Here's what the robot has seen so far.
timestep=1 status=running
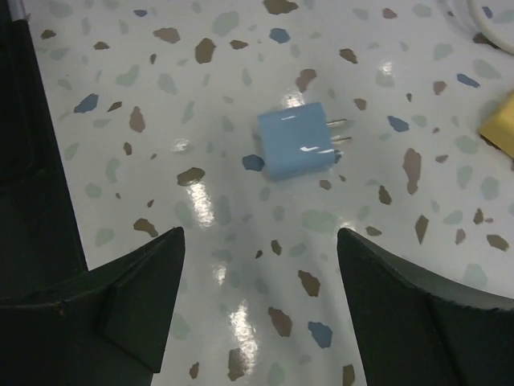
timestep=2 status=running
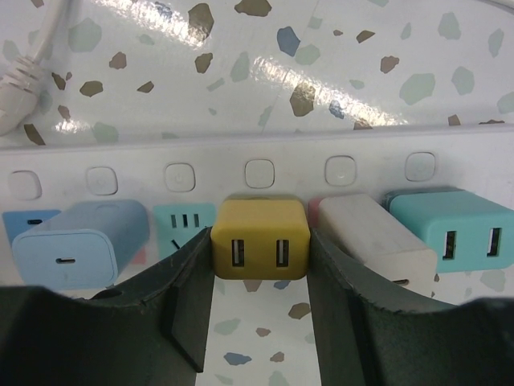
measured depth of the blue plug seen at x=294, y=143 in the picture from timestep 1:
7.6in
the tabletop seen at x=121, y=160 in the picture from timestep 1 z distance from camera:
9.1in
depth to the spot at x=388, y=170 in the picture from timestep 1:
8.4in
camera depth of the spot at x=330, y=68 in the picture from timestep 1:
9.0in
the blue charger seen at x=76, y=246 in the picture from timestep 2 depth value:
5.1in
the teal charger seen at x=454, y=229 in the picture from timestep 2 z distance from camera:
4.9in
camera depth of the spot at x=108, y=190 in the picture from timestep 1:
9.0in
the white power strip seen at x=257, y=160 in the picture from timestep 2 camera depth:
6.3in
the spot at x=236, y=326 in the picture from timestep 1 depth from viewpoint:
8.1in
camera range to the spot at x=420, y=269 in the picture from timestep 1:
3.7in
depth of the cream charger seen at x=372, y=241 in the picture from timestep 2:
4.8in
